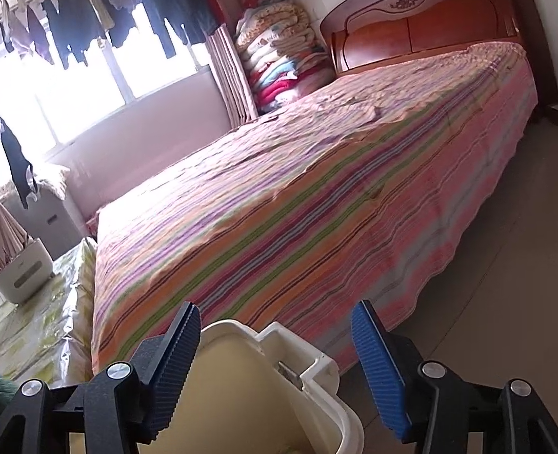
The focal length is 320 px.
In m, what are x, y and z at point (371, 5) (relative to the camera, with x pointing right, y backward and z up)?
(0.655, -1.754, 1.558)

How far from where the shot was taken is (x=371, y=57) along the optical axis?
6.433ft

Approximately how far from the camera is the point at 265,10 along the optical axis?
2.21m

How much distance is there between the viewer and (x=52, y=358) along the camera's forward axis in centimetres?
32.6

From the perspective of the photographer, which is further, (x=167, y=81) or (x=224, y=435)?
(x=167, y=81)

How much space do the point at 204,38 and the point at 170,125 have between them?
0.87 m

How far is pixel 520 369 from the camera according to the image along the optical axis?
0.43m

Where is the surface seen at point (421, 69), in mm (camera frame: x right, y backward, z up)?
(657, -1219, 730)

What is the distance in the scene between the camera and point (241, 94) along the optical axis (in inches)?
108.57

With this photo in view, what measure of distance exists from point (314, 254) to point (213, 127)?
2.75m

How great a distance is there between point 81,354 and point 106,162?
257.3cm

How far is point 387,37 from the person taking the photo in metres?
1.77

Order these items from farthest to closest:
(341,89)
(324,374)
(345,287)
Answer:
1. (341,89)
2. (345,287)
3. (324,374)

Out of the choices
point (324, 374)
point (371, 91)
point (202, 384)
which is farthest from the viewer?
point (371, 91)

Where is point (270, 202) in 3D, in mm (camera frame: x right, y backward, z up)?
(-13, -473, 37)

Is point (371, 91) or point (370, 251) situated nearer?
point (370, 251)

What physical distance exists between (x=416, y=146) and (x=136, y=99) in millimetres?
2702

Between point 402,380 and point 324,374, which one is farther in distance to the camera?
point 324,374

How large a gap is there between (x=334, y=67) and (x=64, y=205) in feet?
7.96

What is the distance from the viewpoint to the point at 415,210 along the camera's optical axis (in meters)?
0.59

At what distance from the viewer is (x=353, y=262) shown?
20.31 inches

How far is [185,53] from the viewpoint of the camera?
106.00 inches

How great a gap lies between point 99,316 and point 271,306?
0.852ft
